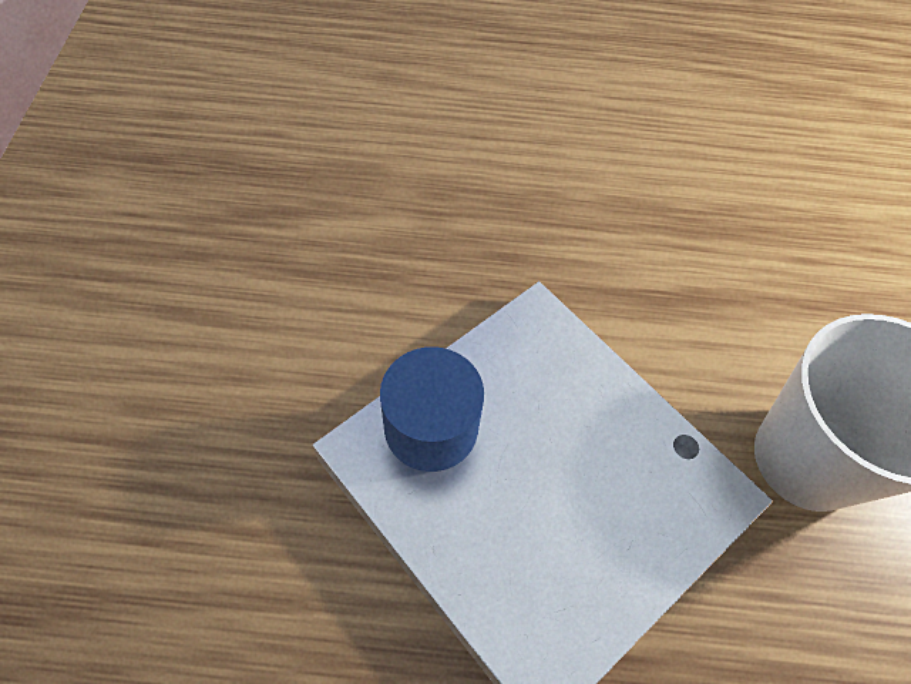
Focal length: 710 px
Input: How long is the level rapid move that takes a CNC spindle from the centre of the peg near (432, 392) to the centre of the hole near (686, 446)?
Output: 14.2 centimetres
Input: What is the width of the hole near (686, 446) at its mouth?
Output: 1.5 centimetres
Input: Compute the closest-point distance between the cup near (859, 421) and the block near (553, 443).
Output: 1.6 centimetres
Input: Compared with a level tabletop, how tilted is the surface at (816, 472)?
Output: 81 deg
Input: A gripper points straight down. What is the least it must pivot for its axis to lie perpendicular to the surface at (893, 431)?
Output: 81 deg
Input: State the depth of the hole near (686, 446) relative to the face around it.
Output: 1.3 centimetres
